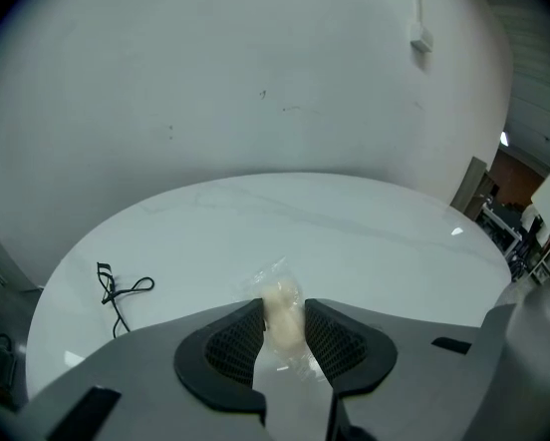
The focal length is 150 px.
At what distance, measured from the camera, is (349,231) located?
0.243 m

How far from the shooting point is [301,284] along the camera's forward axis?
0.164 meters

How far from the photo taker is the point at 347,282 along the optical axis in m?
0.165

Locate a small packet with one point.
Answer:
(281, 293)

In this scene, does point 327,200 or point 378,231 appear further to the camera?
point 327,200

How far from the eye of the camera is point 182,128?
0.327 metres

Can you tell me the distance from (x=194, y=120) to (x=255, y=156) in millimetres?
188

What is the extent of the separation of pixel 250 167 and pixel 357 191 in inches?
12.26

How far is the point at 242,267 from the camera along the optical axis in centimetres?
18.0

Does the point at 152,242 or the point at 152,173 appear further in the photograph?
the point at 152,173

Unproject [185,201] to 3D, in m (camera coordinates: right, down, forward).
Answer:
(-0.194, -0.044, 0.302)

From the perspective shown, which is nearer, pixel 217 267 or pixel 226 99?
pixel 217 267

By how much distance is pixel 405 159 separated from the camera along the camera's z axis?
49.0 centimetres

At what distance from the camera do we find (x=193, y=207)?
28.4 centimetres

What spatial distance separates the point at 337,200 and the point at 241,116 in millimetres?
319

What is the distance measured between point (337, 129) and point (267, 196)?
311 millimetres

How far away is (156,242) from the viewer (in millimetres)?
203

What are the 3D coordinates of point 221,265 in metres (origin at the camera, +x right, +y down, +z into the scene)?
(-0.068, 0.057, 0.181)
